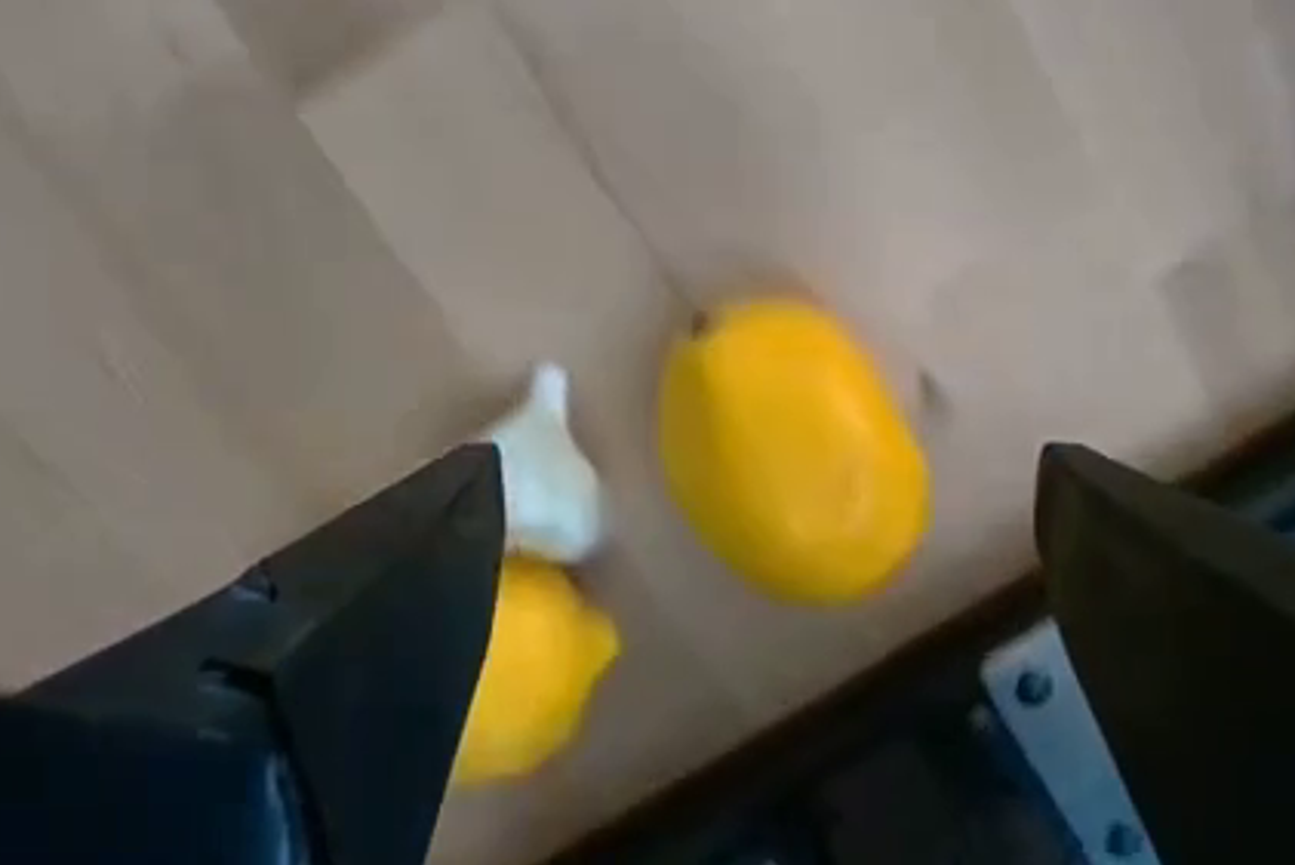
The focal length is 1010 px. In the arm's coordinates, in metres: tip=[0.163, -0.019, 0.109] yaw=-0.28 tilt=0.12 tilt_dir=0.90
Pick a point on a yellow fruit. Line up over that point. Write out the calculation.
Yellow fruit: pixel (785, 447)
Spot straight below the gripper: (715, 278)
Gap right in the picture ≈ 0.012 m
Gap up in the picture ≈ -0.026 m
Picture right, in the arm's axes = (cos(yaw), sin(yaw)) = (cos(-0.28), sin(-0.28)) = (0.961, -0.276)
Picture up, in the arm's axes = (-sin(yaw), cos(yaw)) = (0.276, 0.961)
Move = gap right × picture right + gap up × picture up = 0.012 × (0.961, -0.276) + (-0.026) × (0.276, 0.961) = (0.004, -0.028) m
Goal = tip + move = (0.163, -0.019) + (0.004, -0.028) = (0.167, -0.047) m
Distance to move = √(0.004² + (-0.028)²) = 0.028 m
Lined up before the move (within 0.02 m)? 0.028 ≥ 0.02, so no
